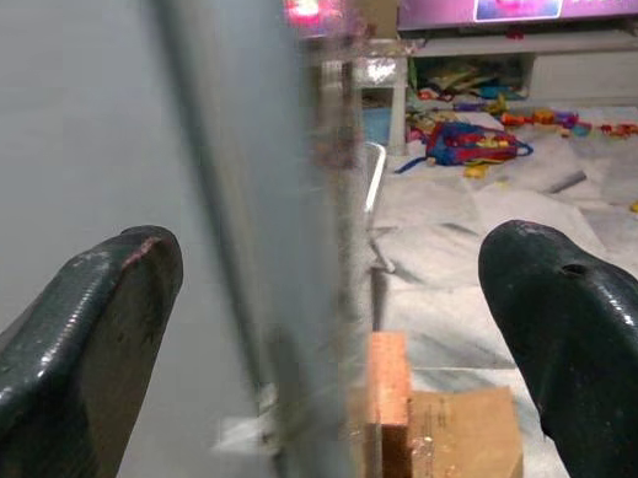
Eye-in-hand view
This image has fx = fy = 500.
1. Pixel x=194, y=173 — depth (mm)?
184mm
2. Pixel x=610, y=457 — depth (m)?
0.068m
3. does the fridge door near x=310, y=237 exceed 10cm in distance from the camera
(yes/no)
Yes
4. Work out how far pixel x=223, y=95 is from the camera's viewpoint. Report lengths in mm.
165mm
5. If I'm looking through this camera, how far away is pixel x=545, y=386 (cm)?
8.1cm
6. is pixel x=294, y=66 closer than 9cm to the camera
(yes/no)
No
